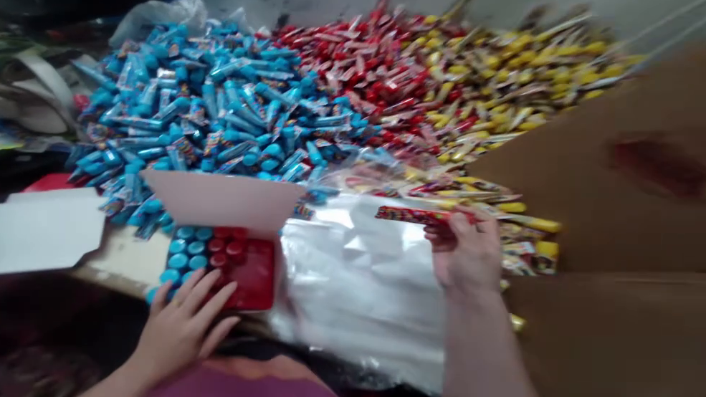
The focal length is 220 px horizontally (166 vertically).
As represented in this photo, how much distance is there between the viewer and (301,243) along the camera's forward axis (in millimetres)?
454

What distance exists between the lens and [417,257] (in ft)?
1.673

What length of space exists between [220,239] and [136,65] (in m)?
0.509

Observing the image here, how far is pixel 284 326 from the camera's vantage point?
38.2 cm

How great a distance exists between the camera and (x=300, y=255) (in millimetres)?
440

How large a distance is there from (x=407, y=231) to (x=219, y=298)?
0.379 metres

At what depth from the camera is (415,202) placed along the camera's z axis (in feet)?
1.919

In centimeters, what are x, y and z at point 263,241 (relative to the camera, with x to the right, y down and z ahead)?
(-17.2, 11.5, 42.5)

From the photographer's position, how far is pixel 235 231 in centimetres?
33.5

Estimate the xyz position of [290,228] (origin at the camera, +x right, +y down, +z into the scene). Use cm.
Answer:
(-12.5, 8.5, 46.0)

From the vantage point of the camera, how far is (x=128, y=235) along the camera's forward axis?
0.327 m

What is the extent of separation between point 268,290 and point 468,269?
286mm

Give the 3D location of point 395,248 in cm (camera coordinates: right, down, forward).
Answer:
(6.7, 12.3, 50.1)

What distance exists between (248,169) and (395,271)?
380mm

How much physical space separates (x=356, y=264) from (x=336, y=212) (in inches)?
5.25

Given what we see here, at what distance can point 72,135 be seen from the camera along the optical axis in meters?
0.281

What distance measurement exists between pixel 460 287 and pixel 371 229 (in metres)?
0.193

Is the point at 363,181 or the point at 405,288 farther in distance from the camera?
the point at 363,181

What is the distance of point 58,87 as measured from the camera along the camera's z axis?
224mm

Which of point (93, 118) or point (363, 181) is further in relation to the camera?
point (363, 181)
